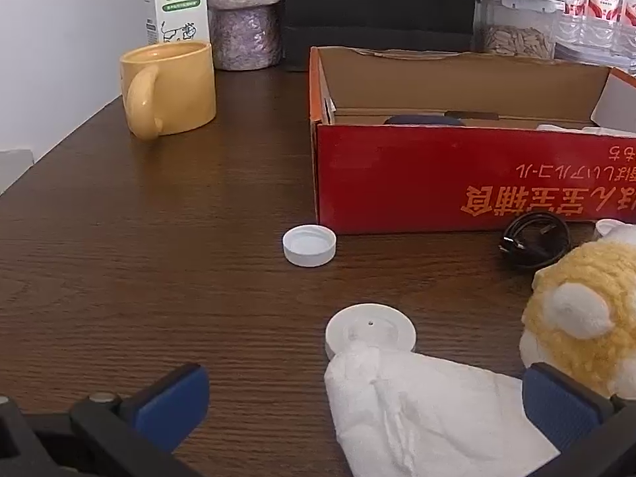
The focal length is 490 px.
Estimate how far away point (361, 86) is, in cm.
46.3
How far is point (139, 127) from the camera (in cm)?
38.4
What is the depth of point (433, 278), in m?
0.266
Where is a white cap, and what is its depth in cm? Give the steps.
Position in the image: (309, 244)
Edges: (282, 246), (336, 246)
Span in the image = 336 - 282 = 54 px
Actual span ≈ 3.0 cm
Depth = focal length × actual span / span in the image = 490 × 3.0 / 54 = 27.2 cm
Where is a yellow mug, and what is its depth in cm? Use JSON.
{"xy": [168, 95], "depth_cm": 41.4}
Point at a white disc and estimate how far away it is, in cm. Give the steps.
Position in the image: (369, 333)
Edges: (325, 334), (412, 324)
Span in the image = √((412 - 325)² + (334 - 324)²) = 88 px
Actual span ≈ 4.0 cm
Depth = focal length × actual span / span in the image = 490 × 4.0 / 88 = 22.3 cm
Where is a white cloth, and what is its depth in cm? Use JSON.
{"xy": [429, 419], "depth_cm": 16.8}
